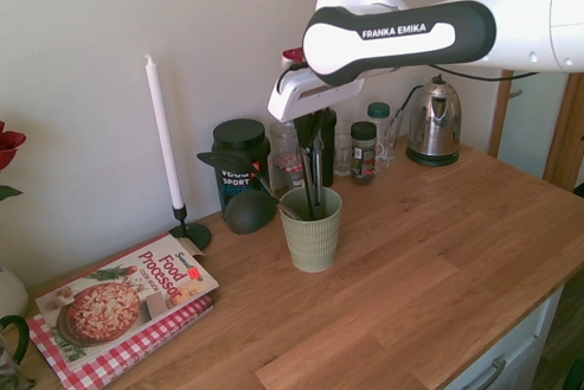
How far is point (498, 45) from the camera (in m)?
0.479
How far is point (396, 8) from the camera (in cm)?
64.3
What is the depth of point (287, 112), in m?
0.750
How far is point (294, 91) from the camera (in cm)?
72.8
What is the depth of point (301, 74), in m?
0.736
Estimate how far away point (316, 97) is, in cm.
78.4
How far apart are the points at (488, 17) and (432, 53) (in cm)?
6.6
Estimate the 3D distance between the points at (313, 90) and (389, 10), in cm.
19.0
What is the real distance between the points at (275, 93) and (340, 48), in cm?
19.6
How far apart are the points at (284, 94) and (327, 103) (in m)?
0.113
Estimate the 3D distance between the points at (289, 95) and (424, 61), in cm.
26.7
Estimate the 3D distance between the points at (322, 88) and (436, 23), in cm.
31.4
